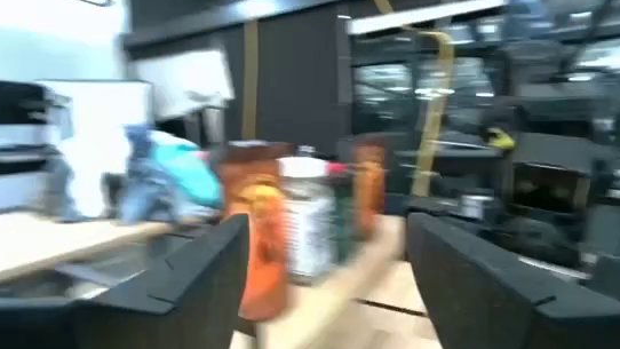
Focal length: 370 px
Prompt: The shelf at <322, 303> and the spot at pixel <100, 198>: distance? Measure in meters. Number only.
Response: 1.230

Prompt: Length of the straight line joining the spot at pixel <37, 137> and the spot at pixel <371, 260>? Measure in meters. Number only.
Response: 3.300

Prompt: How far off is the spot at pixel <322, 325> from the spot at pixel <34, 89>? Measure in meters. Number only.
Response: 3.223

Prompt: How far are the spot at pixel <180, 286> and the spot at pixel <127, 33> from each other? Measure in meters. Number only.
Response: 4.608

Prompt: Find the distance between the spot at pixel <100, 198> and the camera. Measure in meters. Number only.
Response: 1.265

